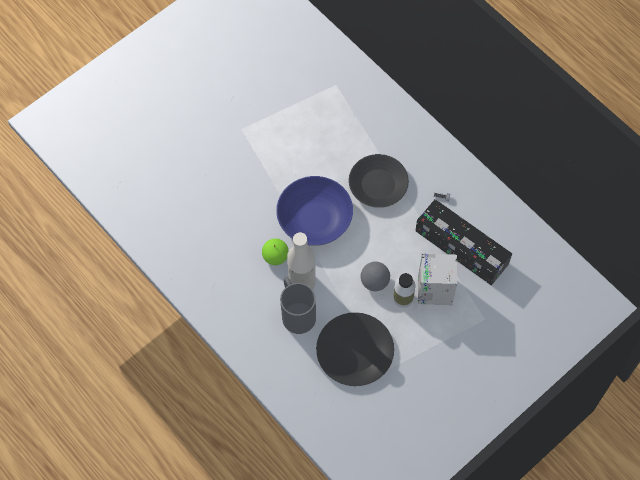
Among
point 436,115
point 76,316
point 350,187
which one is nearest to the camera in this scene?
point 350,187

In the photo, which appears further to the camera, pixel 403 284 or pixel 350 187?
pixel 350 187

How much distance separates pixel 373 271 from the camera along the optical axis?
2.790 m

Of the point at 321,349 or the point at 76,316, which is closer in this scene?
the point at 321,349

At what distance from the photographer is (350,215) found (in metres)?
2.880

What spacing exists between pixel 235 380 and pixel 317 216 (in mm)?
775

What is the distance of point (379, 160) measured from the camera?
296.3 cm

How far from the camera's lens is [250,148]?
299.7 centimetres

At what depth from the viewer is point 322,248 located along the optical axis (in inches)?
113.67

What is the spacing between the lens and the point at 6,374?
138.68 inches

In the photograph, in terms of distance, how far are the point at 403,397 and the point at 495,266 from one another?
356 millimetres

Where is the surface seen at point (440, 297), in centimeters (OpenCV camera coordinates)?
(26.6, 12.7, 278.6)

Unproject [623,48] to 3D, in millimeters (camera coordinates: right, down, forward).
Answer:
(950, -599, 3946)

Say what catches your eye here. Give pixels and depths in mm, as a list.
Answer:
- bowl (315, 209): 2924 mm
- ball (375, 276): 2788 mm

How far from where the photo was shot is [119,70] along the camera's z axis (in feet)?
10.140

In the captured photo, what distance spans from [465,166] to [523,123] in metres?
0.173

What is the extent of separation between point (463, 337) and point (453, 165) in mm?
430

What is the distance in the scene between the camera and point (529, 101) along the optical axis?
9.487ft
